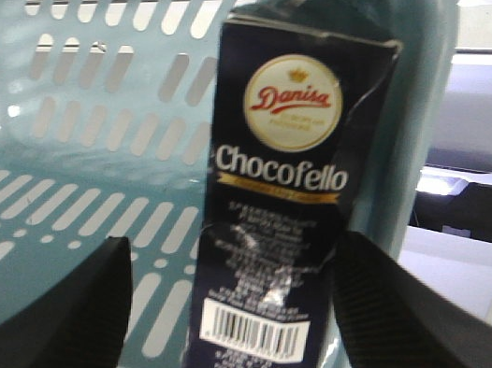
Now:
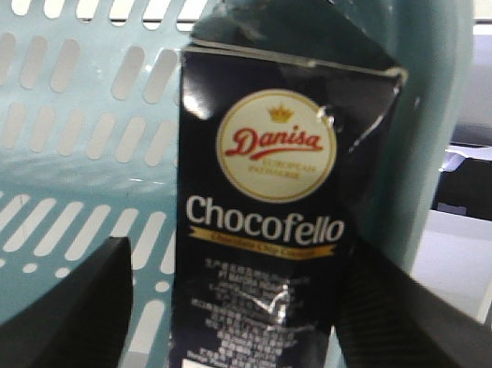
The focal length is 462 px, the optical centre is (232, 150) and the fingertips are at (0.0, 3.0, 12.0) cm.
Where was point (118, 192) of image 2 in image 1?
[156, 187]
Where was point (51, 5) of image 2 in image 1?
[112, 14]
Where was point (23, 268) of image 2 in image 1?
[69, 244]
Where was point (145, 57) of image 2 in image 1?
[190, 63]
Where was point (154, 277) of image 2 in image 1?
[184, 261]
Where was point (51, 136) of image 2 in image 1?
[101, 133]
